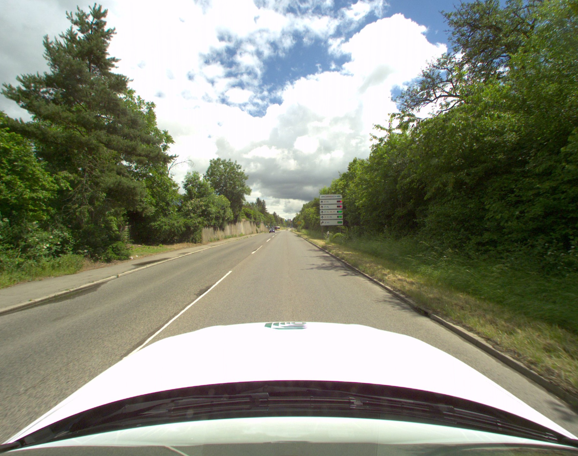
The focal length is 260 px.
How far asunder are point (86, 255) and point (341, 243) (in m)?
16.6

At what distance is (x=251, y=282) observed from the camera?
23.3ft

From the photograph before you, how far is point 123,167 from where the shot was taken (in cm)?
1267

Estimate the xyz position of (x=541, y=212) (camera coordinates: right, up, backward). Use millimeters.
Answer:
(6184, 369, -6463)

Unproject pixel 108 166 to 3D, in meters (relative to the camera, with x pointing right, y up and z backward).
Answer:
(-8.73, 2.92, -12.08)

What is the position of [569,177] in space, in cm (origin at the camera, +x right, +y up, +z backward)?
(578, 103, -545)

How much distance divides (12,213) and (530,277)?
1470 cm

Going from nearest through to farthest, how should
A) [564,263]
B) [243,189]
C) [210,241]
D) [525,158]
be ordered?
[564,263] → [525,158] → [210,241] → [243,189]

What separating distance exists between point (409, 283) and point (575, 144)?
4.17 meters

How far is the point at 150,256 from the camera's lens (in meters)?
15.5

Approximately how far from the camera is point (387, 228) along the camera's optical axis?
1802 centimetres

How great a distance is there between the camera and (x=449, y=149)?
8.37 meters

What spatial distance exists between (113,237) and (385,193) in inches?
595

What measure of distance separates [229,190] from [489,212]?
35949 mm

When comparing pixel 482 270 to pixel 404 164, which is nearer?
pixel 482 270

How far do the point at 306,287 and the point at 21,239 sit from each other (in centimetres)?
950

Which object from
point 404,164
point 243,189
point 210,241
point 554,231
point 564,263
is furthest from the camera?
point 243,189

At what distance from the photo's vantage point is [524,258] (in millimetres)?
6796

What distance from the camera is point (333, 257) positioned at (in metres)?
12.7

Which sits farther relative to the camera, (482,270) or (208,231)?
(208,231)

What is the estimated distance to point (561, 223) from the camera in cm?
638

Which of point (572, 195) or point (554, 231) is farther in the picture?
point (554, 231)

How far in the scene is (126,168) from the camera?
12730 millimetres
